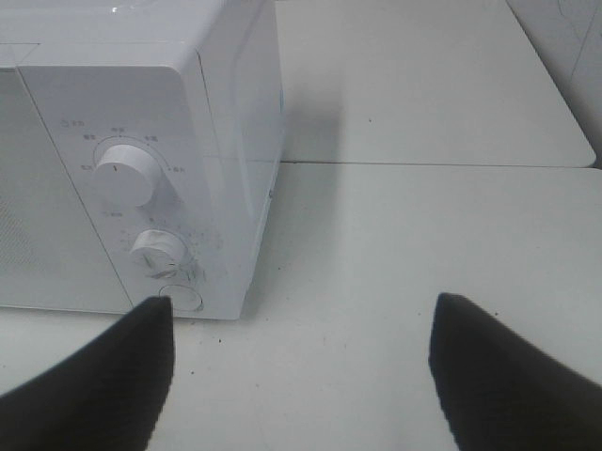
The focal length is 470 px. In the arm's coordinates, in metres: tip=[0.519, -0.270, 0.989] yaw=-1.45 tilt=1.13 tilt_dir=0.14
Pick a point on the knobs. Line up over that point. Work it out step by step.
Knobs: at (127, 173)
Where the gripper would land: below the image
Gap right in the image ≈ -0.103 m
Gap up in the image ≈ 0.152 m
Image right, in the arm's axes = (cos(yaw), sin(yaw)) = (cos(-1.45), sin(-1.45)) = (0.121, -0.993)
Image up, in the arm's axes = (-sin(yaw), cos(yaw)) = (0.993, 0.121)
Move = gap right · image right + gap up · image up = -0.103 · (0.121, -0.993) + 0.152 · (0.993, 0.121) = (0.138, 0.121) m
Goal = tip + move = (0.519, -0.270) + (0.138, 0.121) = (0.657, -0.149) m
Length of the move = √(0.138² + 0.121²) = 0.184 m
Lined up before moving (within 0.02 m)? 0.184 ≥ 0.02, so no
